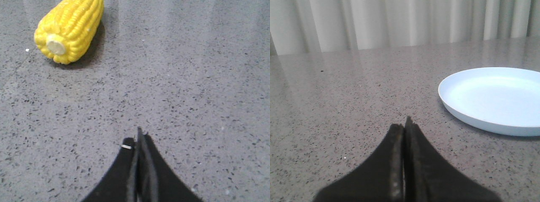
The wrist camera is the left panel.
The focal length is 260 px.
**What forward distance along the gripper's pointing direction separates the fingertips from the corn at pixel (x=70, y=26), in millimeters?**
145

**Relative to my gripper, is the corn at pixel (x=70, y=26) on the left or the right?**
left

